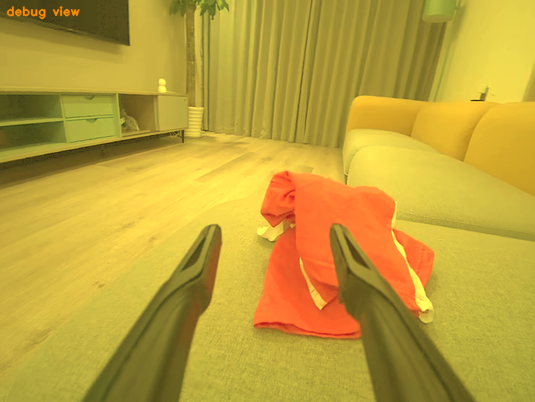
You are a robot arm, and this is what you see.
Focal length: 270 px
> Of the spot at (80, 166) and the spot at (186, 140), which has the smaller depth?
spot at (80, 166)
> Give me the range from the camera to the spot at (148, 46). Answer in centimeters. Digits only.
273
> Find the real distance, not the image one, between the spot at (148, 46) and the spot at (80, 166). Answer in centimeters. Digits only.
152
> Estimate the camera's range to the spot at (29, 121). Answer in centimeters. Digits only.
150
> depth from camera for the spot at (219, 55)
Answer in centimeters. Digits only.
368
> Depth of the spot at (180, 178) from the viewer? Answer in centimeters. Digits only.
184
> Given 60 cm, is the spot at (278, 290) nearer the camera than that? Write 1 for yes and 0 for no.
1
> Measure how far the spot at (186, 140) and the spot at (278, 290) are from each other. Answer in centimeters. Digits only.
320
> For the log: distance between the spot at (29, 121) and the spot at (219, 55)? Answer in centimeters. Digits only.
272
